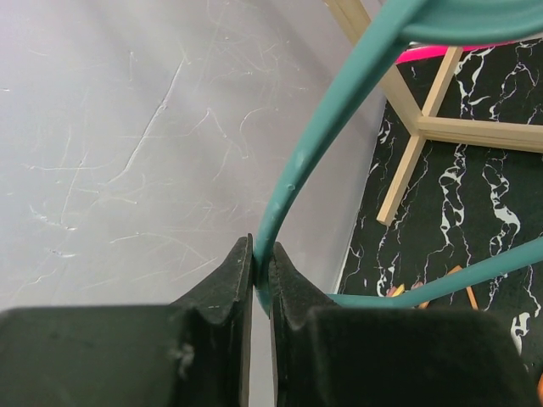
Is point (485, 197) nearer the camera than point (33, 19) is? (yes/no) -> No
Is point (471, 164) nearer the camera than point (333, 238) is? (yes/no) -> Yes
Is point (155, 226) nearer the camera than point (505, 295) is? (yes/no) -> Yes
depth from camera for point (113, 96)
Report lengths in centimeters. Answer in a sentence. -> It's 24.2 cm away.
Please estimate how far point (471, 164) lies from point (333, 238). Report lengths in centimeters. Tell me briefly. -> 19.8 cm
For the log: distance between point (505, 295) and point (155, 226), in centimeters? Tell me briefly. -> Somewhere around 36.1 cm.
